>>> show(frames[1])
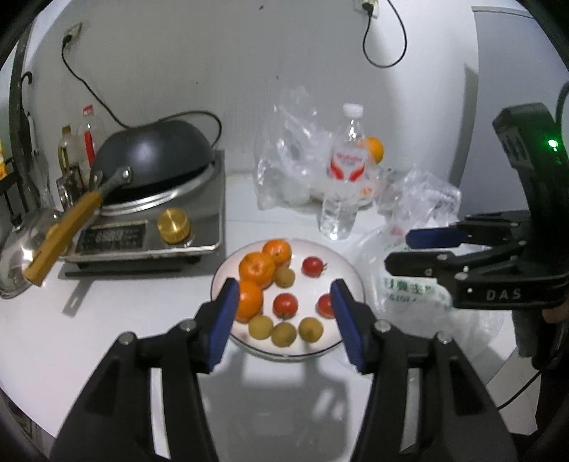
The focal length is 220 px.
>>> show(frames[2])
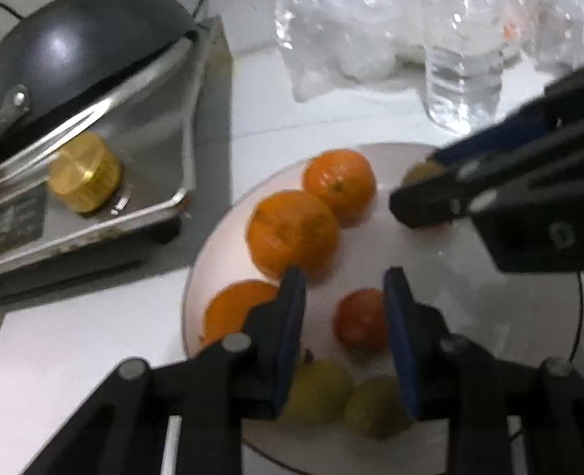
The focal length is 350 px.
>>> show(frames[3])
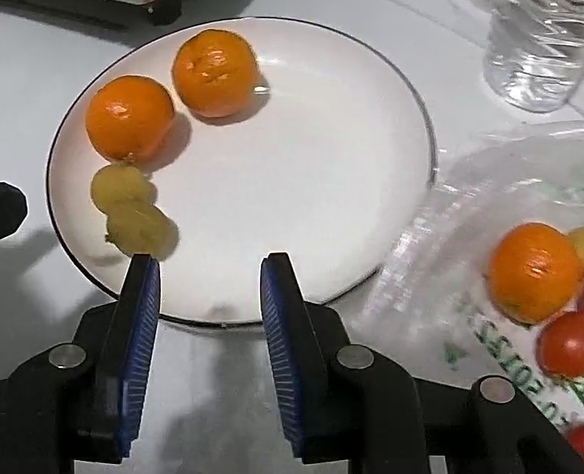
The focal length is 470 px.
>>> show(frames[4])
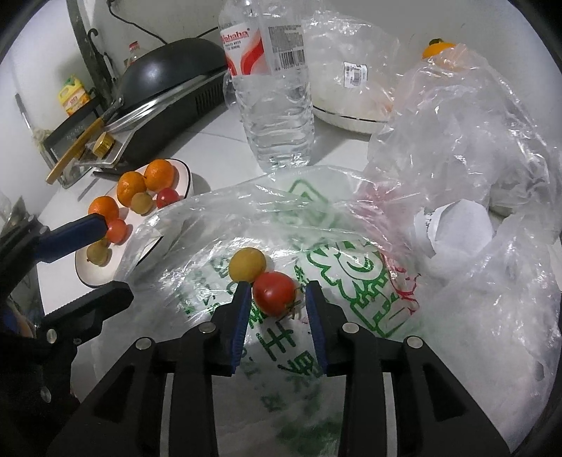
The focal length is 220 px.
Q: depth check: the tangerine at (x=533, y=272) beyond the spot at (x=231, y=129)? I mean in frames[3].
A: no
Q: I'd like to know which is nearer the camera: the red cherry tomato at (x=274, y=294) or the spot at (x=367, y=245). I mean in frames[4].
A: the red cherry tomato at (x=274, y=294)
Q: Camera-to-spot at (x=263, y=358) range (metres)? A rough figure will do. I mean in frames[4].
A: ~0.12 meters
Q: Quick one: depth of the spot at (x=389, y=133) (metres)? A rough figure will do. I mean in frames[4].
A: ~0.12 meters
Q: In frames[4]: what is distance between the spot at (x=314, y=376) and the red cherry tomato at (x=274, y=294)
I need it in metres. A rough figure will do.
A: ~0.06 meters
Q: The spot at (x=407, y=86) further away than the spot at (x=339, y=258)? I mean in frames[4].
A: no
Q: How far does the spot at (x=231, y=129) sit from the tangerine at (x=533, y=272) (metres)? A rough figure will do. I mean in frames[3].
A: ~0.16 meters
